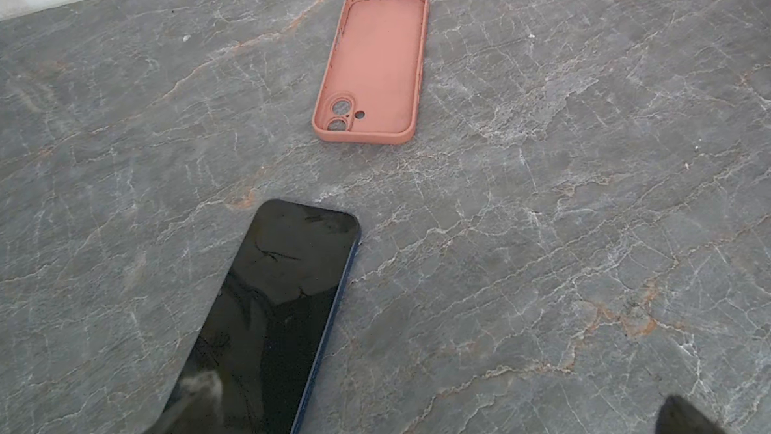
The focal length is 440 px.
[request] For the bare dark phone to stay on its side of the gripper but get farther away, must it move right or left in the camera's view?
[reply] left
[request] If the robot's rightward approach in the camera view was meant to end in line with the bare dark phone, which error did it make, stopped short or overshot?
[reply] overshot
